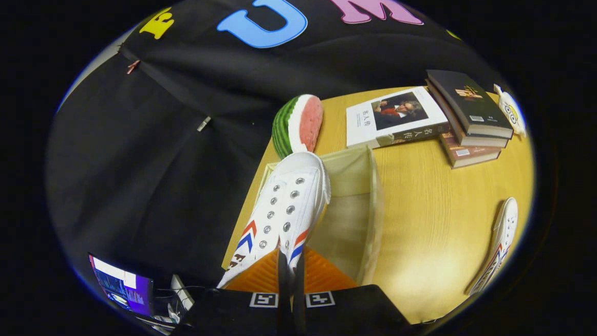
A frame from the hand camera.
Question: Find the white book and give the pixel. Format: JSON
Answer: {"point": [395, 118]}

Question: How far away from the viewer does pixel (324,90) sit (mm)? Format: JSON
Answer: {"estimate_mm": 702}

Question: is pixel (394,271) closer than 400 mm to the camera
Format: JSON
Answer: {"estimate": true}

